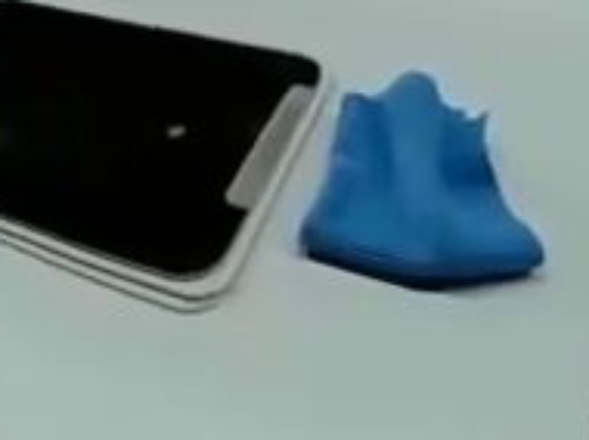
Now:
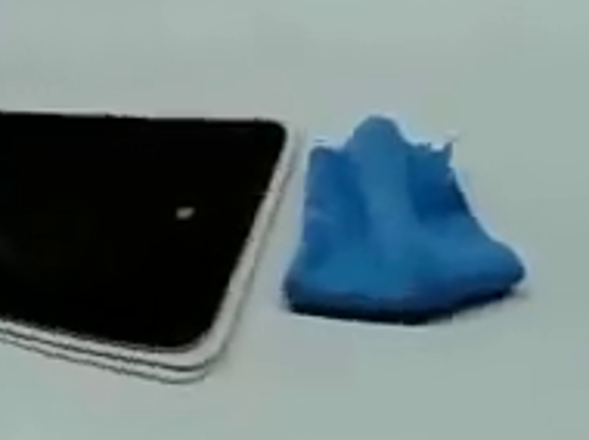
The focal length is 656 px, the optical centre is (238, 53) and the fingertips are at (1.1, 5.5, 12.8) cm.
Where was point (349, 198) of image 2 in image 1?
[378, 148]
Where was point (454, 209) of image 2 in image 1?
[482, 182]
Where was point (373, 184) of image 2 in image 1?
[402, 135]
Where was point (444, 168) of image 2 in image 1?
[477, 140]
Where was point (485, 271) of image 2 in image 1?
[506, 250]
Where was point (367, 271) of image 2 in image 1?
[388, 227]
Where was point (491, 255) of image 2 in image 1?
[513, 236]
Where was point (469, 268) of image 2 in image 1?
[490, 245]
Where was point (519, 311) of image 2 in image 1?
[534, 294]
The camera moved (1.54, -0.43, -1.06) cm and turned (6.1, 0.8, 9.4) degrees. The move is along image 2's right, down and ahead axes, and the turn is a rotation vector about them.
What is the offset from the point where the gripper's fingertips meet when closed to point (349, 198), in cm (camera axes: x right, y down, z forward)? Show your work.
Same point in image 1: (378, 148)
Lens distortion: small
With the camera's turn undone = (378, 148) rotated by (-6.1, -0.8, -9.4) degrees = (391, 196)
Shift in x = 391 - 349 = 42 px
Pixels from centre = 391 - 238 = 153 px
Depth = (focal length * move right - pixels from centre * move ahead) / shift = (656 * 1.54 - 153 * (-1.06)) / 42 = (1010.24 - (-162.18)) / 42 = 1172.42 / 42 = 27.9 cm
Right of the camera: about 4.9 cm
Down from the camera: about 6.3 cm
Offset = (right, down, depth) - fingertips = (4.9, 6.3, 27.9) - (1.1, 5.5, 12.8) = (3.8, 0.8, 15.1) cm
Would the fingertips close on that exact spot? no
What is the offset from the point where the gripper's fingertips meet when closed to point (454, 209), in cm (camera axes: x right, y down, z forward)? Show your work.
Same point in image 1: (482, 182)
Lens distortion: too large to triangulate
Estimated depth: about 25.1 cm
Right of the camera: about 8.7 cm
Down from the camera: about 6.3 cm
Offset = (right, down, depth) - fingertips = (8.7, 6.3, 25.1) - (1.1, 5.5, 12.8) = (7.6, 0.8, 12.3) cm
Would the fingertips close on that exact spot? no
